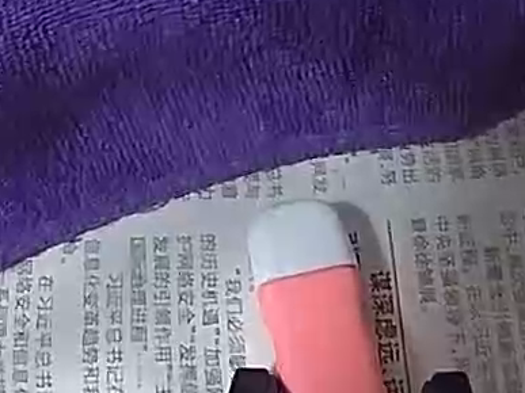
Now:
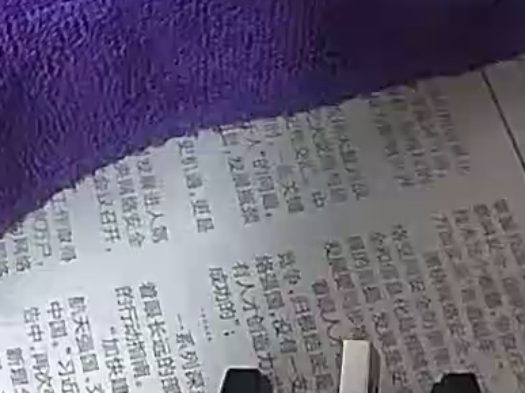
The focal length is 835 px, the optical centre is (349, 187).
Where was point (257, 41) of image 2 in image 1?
out of view
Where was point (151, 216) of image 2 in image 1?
out of view
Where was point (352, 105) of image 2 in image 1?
out of view
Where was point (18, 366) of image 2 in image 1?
[491, 260]
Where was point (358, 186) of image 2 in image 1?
out of view
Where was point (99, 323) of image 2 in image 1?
out of view
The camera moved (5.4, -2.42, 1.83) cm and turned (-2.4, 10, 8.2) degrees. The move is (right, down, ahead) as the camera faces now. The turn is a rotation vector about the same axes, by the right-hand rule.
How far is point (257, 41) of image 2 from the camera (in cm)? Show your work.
Match in image 1: out of view, so can't triangulate
Estimated depth ≈ 13.2 cm
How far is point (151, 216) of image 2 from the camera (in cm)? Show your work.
Match in image 1: out of view, so can't triangulate
Estimated depth ≈ 14.0 cm
